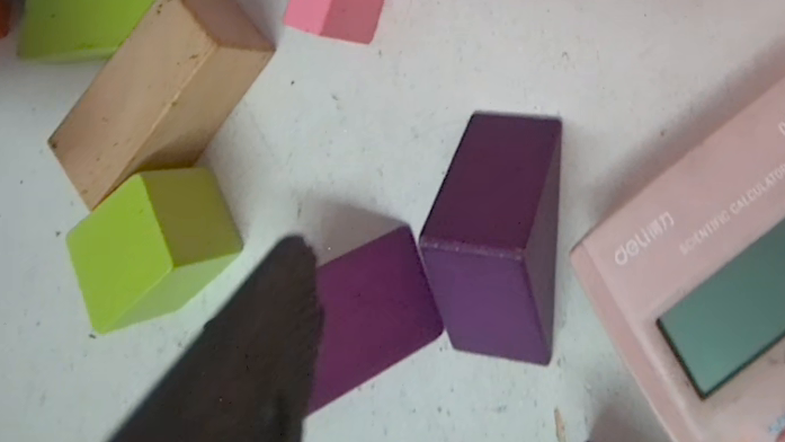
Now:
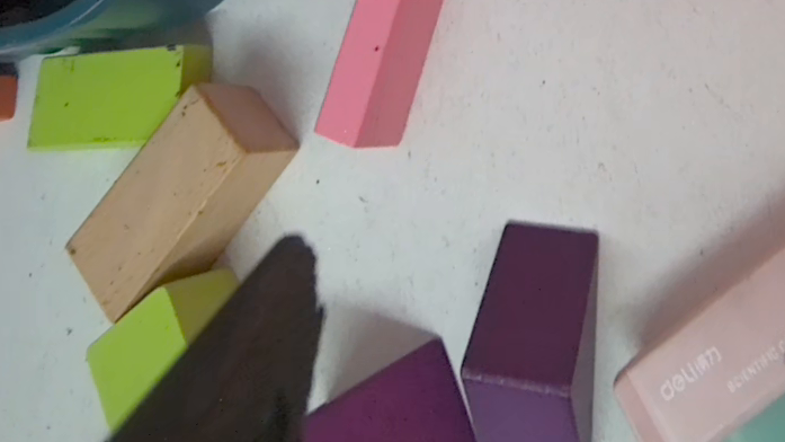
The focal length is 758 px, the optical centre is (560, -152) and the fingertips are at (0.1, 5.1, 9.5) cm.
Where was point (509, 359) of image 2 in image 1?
[467, 231]
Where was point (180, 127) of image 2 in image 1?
[156, 24]
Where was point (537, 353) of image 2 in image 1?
[496, 226]
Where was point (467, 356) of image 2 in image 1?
[426, 227]
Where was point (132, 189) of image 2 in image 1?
[110, 84]
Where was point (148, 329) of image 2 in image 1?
[125, 220]
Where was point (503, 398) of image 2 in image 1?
[461, 267]
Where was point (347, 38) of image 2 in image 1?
out of view
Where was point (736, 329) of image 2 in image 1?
[689, 196]
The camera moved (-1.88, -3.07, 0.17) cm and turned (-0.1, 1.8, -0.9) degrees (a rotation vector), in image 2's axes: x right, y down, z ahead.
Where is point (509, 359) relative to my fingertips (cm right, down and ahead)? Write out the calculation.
Match in image 1: (467, 231)
Lens distortion: small
Without the rotation = (467, 231) rotated by (0.1, -1.8, 0.9) degrees = (437, 229)
Shift in y = 229 - 359 = -130 px
Pixels from centre = 229 - (-152) = 381 px
Depth = (focal length * move down - pixels from centre * move ahead) / shift = (758 * (-3.07) - 381 * 0.17) / (-130) = (-2327.06 - 64.77) / (-130) = -2391.83 / (-130) = 18.4 cm
Right of the camera: about -1.2 cm
Down from the camera: about 11.6 cm
From the fingertips = (right, down, depth) - fingertips = (-1.2, 11.6, 18.4) - (0.1, 5.1, 9.5) = (-1.3, 6.5, 8.9) cm
Would the fingertips close on that exact spot? no
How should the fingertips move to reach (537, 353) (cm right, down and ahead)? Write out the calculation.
Match in image 1: (496, 226)
Lens distortion: small
Without the rotation = (496, 226) rotated by (0.1, -1.8, 0.9) degrees = (466, 224)
Shift in y = 224 - 353 = -129 px
Pixels from centre = 224 - (-152) = 376 px
Depth = (focal length * move down - pixels from centre * move ahead) / shift = (758 * (-3.07) - 376 * 0.17) / (-129) = (-2327.06 - 63.92) / (-129) = -2390.98 / (-129) = 18.5 cm
Right of the camera: about -0.5 cm
Down from the camera: about 11.5 cm
From the fingertips = (right, down, depth) - fingertips = (-0.5, 11.5, 18.5) - (0.1, 5.1, 9.5) = (-0.6, 6.4, 9.0) cm
Would the fingertips close on that exact spot? no
